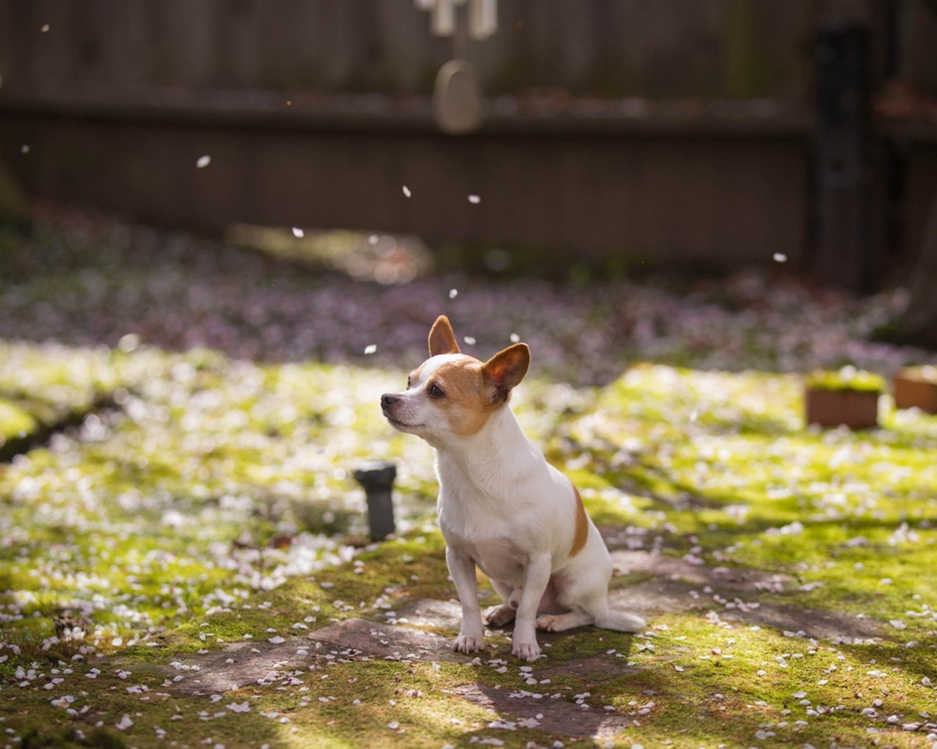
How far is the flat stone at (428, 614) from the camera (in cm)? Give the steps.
Edges: (396, 610), (461, 616)
Real size ≈ 25.9 cm
Apparent size = √((461 - 396)² + (616 - 610)²) = 65 px
Focal length ≈ 1170 px
Depth = focal length × real size / apparent size = 1170 × 25.9 / 65 = 466.2 cm
